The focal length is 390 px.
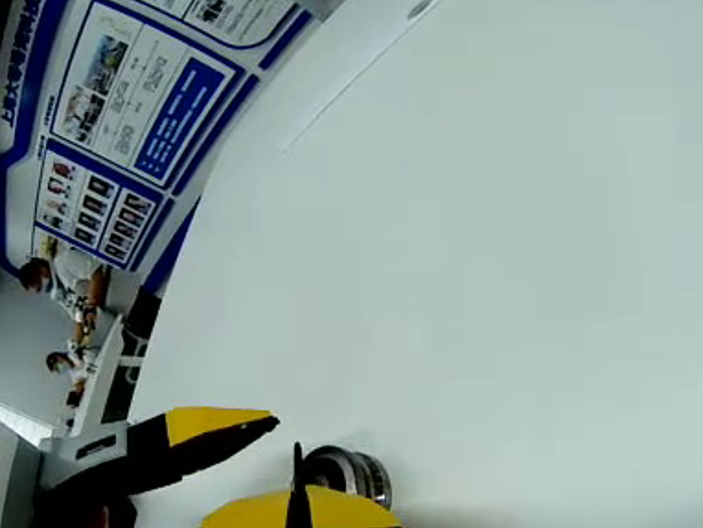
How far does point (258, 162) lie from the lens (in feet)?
1.943

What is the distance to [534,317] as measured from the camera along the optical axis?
12.4 centimetres

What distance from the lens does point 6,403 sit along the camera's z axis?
273.9 cm

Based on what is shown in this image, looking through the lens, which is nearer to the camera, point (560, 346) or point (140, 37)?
point (560, 346)

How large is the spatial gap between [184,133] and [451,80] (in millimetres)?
2529

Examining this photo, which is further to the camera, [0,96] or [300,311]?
[0,96]

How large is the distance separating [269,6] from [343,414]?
7.281ft

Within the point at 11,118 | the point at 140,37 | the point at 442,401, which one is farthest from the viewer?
the point at 11,118

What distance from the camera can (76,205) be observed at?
2719 mm

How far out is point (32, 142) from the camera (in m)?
2.194

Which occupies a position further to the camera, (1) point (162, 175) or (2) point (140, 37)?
(1) point (162, 175)

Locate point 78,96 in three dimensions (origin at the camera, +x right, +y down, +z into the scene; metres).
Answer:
(-1.782, -1.213, 2.000)

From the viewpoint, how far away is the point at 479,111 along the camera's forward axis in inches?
8.03

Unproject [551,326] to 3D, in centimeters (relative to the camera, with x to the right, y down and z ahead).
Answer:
(6.7, 1.9, 11.7)

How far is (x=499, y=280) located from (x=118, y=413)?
7.080 ft

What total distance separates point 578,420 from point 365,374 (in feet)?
0.336

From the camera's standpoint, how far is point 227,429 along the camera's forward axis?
0.145 meters

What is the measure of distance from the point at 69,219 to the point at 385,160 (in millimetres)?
3627

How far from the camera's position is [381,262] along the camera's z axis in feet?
0.687

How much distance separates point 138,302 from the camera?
2127 millimetres

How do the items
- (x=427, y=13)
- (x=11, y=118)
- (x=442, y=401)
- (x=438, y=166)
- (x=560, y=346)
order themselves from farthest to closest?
(x=11, y=118), (x=427, y=13), (x=438, y=166), (x=442, y=401), (x=560, y=346)

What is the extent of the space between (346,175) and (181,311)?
377 millimetres

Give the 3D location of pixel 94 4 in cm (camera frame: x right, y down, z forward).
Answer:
(-140.3, -160.3, 154.4)
